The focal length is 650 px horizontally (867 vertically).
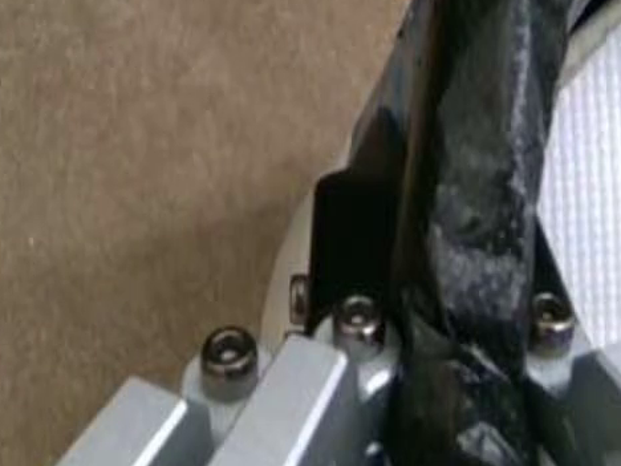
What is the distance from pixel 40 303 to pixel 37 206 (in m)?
0.04

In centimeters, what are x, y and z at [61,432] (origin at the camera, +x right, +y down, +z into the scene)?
(-12.9, 7.7, 35.6)

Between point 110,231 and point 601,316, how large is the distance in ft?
0.91

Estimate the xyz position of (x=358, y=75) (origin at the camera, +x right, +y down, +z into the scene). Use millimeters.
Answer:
(34, -83, 448)

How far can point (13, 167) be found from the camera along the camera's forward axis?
1.226 ft

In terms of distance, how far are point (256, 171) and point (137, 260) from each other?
3.26 inches

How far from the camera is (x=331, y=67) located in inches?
17.44

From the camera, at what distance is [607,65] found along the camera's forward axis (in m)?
0.19

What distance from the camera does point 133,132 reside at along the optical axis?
0.40 meters

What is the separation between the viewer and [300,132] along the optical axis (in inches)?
16.83

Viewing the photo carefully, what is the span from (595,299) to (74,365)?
0.901 ft

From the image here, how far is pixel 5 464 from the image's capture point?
1.138 feet

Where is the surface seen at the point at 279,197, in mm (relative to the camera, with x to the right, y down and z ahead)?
(-19, -18, 415)

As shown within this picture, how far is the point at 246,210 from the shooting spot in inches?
16.00

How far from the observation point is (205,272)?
0.39 meters

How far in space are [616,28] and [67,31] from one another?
319 millimetres

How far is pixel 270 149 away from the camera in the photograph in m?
0.42
